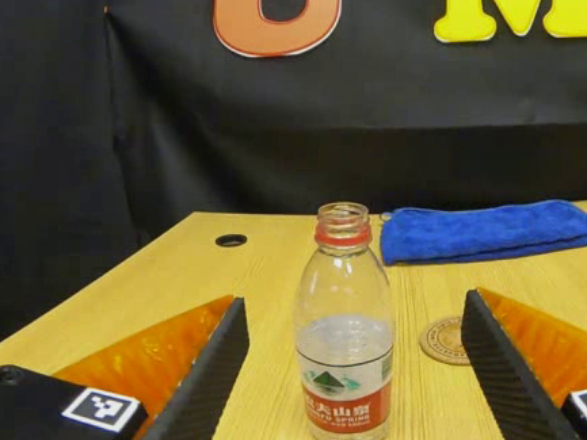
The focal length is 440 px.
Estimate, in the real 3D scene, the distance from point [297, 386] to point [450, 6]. roughly 25.7 inches
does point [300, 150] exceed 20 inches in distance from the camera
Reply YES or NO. YES
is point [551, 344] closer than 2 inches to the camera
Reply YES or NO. NO
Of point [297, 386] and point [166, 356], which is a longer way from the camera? point [297, 386]
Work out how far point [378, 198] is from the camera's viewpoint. roughly 29.7 inches
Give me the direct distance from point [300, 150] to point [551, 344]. roughly 26.6 inches
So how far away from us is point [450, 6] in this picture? roughly 22.9 inches
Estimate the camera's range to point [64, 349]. roughly 15.2 inches
